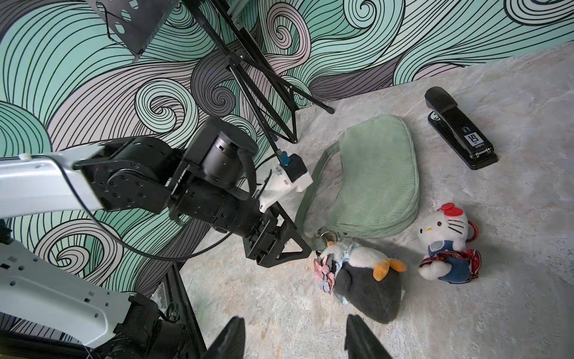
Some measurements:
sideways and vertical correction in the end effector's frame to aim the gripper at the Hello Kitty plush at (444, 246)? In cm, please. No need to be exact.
17 right; 8 down

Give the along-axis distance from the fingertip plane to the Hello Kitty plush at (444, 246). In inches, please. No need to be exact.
4

